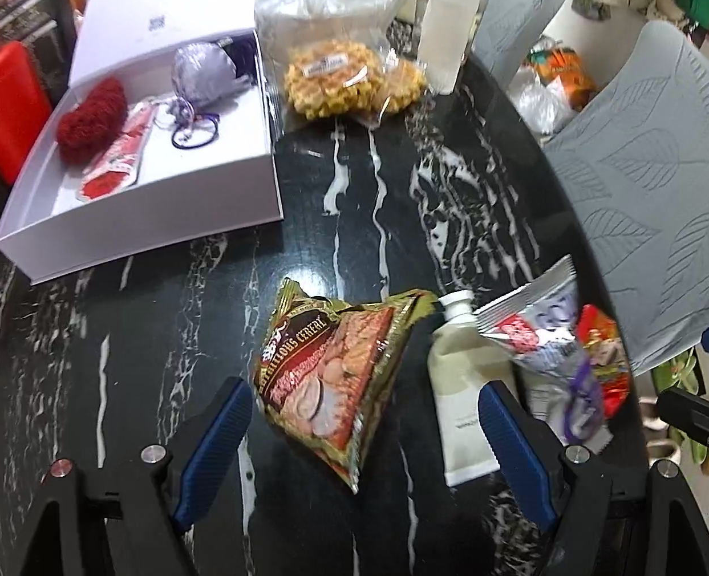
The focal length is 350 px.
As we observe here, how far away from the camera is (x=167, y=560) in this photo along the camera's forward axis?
43 millimetres

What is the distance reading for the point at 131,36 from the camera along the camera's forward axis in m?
0.246

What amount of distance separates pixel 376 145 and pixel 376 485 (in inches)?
9.77

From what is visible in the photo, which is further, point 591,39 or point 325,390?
point 591,39

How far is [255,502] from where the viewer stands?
0.494ft

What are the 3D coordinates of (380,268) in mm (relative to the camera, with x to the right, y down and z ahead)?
(16, -12, 219)

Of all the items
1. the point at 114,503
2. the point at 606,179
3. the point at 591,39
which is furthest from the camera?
the point at 591,39

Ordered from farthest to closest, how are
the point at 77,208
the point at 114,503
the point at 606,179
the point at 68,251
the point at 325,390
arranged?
1. the point at 606,179
2. the point at 68,251
3. the point at 77,208
4. the point at 325,390
5. the point at 114,503

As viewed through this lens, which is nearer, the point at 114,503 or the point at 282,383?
the point at 114,503

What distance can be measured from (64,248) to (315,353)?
196 mm

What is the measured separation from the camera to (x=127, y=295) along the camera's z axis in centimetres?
19.9

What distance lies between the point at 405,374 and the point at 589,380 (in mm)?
99

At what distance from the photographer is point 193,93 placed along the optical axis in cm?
25.2

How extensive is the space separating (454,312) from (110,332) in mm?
213

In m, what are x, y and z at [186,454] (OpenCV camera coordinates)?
(-0.043, 0.042, 0.074)

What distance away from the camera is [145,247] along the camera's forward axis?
0.694 feet

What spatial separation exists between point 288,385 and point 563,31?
7.221ft

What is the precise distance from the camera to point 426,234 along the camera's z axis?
23.5cm

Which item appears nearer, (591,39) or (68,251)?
(68,251)

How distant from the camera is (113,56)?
0.803 ft

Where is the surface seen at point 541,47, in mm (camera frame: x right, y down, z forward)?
(989, -1288, 1345)

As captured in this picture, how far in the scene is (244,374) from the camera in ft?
0.600

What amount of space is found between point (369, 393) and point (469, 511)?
102 mm
